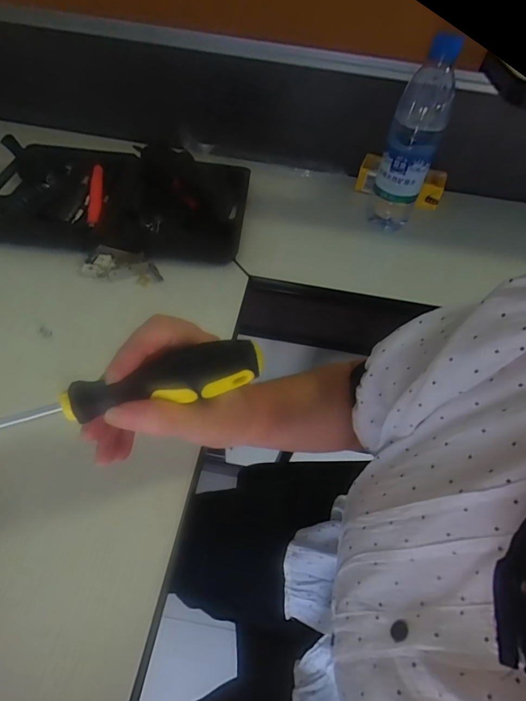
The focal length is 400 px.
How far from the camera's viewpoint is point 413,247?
57.4cm

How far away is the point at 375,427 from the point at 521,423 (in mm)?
125

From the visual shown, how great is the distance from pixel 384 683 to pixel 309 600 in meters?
0.26

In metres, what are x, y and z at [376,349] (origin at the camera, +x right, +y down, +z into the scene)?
(0.100, -0.001, 0.350)

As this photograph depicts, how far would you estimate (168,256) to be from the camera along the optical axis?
0.50 metres

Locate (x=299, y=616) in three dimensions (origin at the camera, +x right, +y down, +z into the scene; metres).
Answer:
(0.043, 0.315, 0.472)

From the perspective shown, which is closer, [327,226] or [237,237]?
[237,237]

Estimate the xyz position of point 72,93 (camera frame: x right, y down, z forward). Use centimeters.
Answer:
(-30.7, -41.5, 64.2)

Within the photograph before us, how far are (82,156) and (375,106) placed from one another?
460 millimetres

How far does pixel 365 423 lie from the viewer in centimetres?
34.0

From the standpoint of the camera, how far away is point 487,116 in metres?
0.58

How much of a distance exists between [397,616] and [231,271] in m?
0.38

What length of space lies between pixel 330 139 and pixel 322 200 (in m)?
0.18

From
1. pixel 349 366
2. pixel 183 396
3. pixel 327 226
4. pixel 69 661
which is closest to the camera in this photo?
pixel 183 396

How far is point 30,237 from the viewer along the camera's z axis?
1.633 ft

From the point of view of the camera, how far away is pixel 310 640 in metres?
0.46

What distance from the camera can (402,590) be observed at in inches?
9.77

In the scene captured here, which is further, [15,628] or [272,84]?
[272,84]

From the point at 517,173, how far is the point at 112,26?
64.2 cm

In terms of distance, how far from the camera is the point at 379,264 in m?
0.56

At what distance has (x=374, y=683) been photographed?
23.2cm

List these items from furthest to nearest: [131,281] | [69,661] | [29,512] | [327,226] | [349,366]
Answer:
[327,226] → [131,281] → [349,366] → [29,512] → [69,661]

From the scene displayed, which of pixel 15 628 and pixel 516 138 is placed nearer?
pixel 15 628
